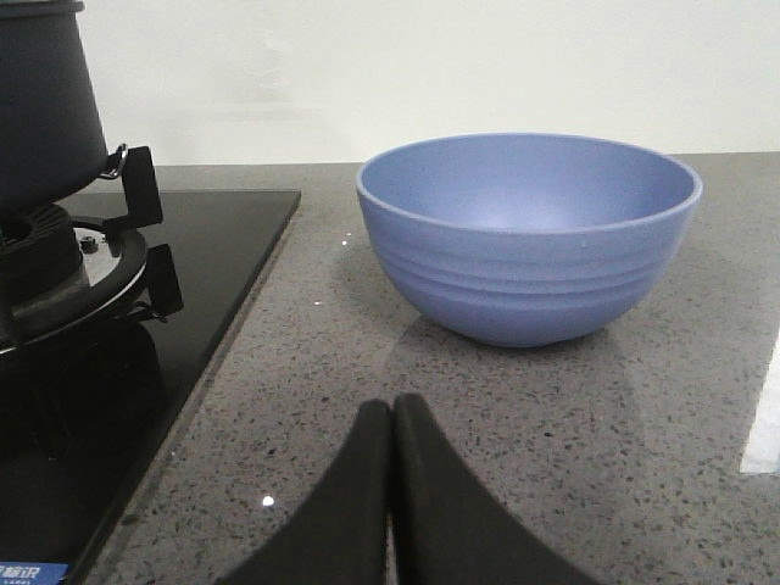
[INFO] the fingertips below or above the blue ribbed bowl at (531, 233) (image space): Below
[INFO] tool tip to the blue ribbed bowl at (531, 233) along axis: 3.9in
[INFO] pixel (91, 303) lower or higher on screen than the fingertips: Higher
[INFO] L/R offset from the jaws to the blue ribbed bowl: 1.9in right
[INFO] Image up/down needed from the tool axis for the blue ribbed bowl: Up
